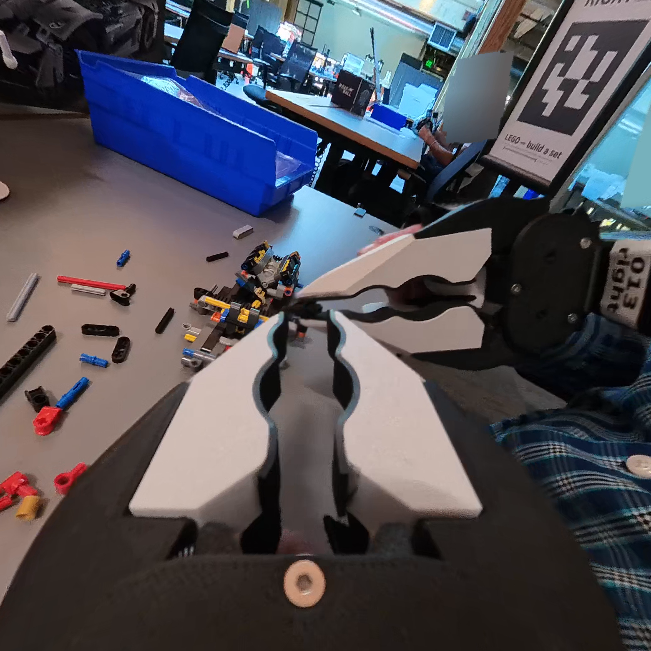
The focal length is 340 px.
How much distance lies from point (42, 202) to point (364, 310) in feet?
1.144

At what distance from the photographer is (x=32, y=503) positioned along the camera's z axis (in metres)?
0.138

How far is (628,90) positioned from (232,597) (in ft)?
2.623

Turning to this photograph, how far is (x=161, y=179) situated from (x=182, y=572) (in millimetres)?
540

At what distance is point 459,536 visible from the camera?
2.26 inches

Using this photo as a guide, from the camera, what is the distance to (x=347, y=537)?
18.5cm

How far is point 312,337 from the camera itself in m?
0.324

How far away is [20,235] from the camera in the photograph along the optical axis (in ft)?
0.929

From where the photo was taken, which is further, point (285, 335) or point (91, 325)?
point (91, 325)

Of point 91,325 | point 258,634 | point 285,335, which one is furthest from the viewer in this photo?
point 91,325

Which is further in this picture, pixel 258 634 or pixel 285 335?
pixel 285 335

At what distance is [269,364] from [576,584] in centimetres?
7.9

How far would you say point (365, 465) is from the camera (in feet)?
0.227

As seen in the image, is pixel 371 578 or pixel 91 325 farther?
pixel 91 325

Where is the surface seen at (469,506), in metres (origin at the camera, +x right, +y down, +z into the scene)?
(0.027, 0.035, 0.062)

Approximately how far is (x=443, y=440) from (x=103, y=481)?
7.3 centimetres

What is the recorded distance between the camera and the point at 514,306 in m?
0.187

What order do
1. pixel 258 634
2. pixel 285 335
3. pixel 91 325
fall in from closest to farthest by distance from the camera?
1. pixel 258 634
2. pixel 285 335
3. pixel 91 325

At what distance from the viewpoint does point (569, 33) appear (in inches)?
26.35

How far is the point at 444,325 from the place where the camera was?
185 millimetres

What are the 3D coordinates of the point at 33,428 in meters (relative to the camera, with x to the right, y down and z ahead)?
(-0.157, 0.056, 0.168)

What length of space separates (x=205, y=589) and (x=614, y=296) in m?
0.219

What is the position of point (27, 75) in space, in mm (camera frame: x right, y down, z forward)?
(-433, -359, 493)
